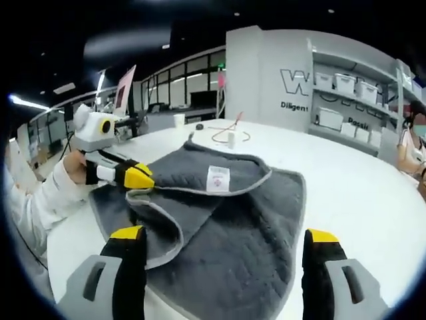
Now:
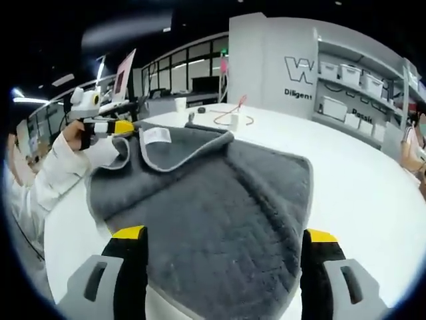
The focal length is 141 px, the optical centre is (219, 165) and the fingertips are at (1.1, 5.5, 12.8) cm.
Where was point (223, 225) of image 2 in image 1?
[220, 238]
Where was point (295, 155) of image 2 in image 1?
[289, 171]
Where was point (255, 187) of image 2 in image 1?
[250, 203]
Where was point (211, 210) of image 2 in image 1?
[209, 225]
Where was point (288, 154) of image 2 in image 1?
[282, 170]
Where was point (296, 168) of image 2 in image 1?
[289, 183]
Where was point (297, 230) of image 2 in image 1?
[288, 242]
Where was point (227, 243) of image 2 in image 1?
[224, 254]
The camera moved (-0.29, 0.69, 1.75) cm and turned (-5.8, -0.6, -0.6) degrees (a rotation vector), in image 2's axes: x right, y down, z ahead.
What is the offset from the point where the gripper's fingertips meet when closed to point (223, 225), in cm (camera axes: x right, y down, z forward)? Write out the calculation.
Same point in image 1: (220, 238)
Lens distortion: small
Corrected for the turn = (220, 238) rotated by (5.8, 0.6, 0.6) degrees = (221, 221)
Disparity in y = 221 - 225 = -4 px, too small to triangulate
Depth ≈ 15.3 cm
Right of the camera ≈ 0.5 cm
Down from the camera ≈ 6.9 cm
From the fingertips = (right, down, depth) - fingertips = (0.5, 6.9, 15.3) - (1.1, 5.5, 12.8) = (-0.6, 1.4, 2.5) cm
Would the fingertips close on that exact spot? no
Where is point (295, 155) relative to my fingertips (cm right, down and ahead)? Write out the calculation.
Same point in image 1: (289, 171)
Lens distortion: too large to triangulate
Depth ≈ 28.1 cm
Right of the camera ≈ 17.0 cm
Down from the camera ≈ -2.2 cm
From the fingertips = (right, down, depth) - fingertips = (17.0, -2.2, 28.1) - (1.1, 5.5, 12.8) = (15.9, -7.7, 15.3) cm
Would the fingertips close on that exact spot? no
